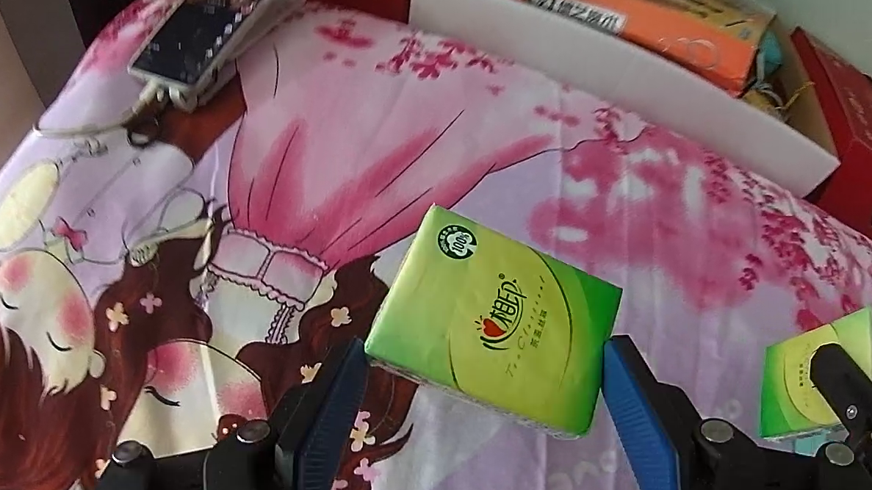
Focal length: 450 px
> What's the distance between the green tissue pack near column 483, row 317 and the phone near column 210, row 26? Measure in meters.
Approx. 0.279 meters.
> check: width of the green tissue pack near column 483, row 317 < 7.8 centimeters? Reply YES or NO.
YES.
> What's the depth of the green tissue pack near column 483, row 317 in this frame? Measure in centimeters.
Approx. 11.6 centimeters.
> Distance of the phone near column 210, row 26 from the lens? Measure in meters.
Approx. 0.247 meters.
